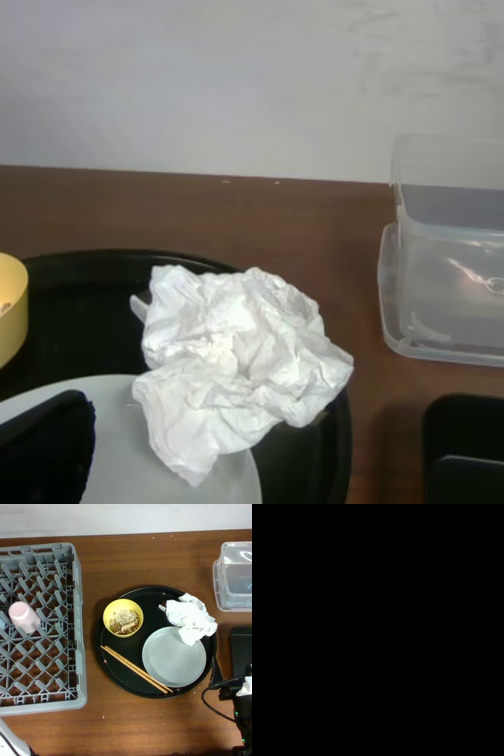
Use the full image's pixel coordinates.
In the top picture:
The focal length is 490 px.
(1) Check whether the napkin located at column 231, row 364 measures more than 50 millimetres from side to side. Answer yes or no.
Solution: Yes.
